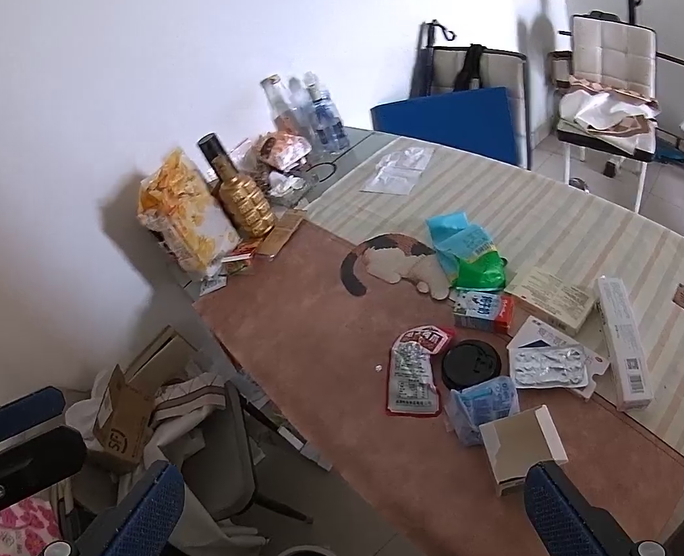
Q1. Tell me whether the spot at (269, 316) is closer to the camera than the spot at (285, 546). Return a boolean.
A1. True

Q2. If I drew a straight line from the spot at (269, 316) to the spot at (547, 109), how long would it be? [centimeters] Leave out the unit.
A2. 219.5

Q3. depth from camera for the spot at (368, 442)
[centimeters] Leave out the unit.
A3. 53.5

